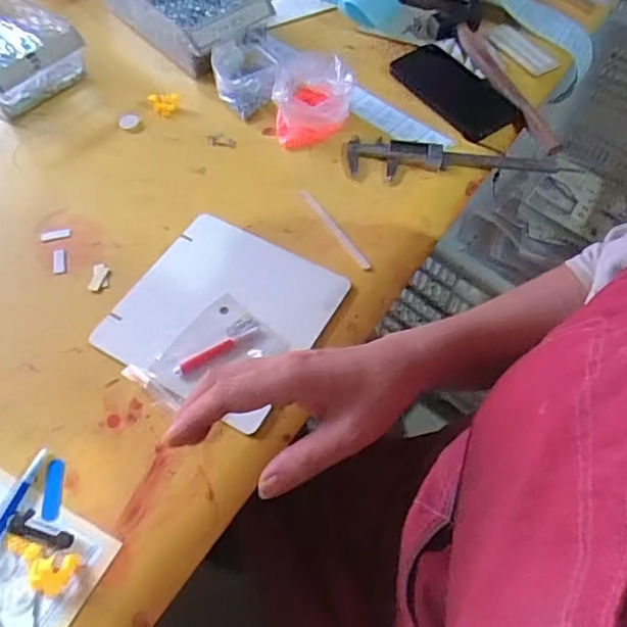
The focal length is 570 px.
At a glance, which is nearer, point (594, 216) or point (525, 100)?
point (525, 100)

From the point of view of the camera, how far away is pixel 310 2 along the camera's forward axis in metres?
0.815

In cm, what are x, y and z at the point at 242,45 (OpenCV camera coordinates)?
(-8.6, -32.5, 69.3)

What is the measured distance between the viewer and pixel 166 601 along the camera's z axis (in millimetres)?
415

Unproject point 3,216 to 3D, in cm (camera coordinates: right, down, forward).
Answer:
(-33.0, -10.3, 60.8)

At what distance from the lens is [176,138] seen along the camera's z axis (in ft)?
2.182

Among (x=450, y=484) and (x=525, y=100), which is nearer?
(x=450, y=484)

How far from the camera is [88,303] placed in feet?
1.787

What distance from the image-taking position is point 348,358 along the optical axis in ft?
1.183

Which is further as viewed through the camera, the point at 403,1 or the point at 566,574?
the point at 403,1

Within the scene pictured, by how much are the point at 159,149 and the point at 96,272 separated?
0.589 ft

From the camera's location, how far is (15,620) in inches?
15.69

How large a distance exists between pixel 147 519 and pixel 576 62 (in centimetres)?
79.1

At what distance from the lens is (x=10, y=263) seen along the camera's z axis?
57.5 cm

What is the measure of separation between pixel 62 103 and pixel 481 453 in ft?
2.157

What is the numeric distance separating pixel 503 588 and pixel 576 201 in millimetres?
971

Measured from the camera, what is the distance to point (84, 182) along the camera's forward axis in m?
0.632

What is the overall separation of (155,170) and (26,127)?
185 millimetres

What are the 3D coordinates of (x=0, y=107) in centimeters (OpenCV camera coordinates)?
(-36.8, -24.2, 67.1)

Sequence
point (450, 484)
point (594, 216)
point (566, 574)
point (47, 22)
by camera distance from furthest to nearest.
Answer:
point (594, 216) > point (47, 22) > point (450, 484) > point (566, 574)

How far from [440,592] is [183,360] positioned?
274 millimetres

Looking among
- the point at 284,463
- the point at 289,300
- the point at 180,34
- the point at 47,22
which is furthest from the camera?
the point at 47,22

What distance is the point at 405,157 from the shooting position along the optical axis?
2.107ft
